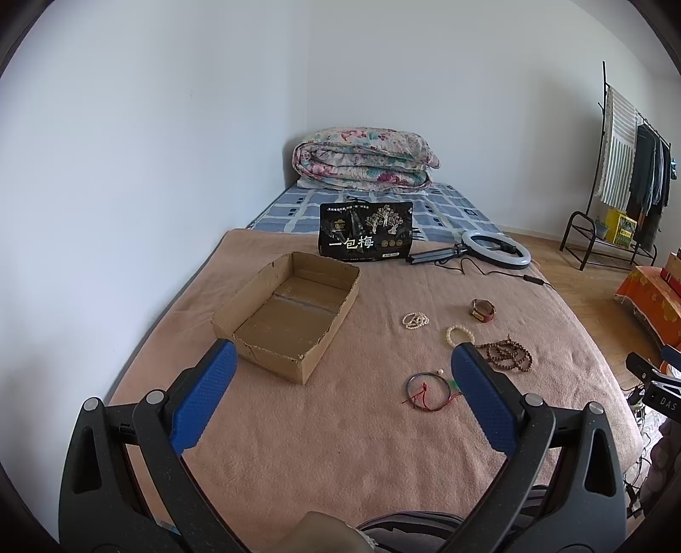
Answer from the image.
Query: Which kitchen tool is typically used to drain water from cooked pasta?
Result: A colander
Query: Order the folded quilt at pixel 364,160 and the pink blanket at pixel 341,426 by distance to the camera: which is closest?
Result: the pink blanket
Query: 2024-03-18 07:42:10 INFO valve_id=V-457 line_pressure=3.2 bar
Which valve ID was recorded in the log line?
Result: The log line recorded valve ID V-457.
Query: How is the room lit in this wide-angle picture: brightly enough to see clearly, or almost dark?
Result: The room is lit brightly enough to see clearly, with soft, even light on the walls.
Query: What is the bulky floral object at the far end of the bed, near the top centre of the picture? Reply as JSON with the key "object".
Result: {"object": "folded quilt"}
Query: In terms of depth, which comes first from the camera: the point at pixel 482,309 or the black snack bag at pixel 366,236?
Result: the point at pixel 482,309
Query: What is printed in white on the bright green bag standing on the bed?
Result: The bag standing on the bed is black, not green, and it has Chinese characters and a tree design printed on it.
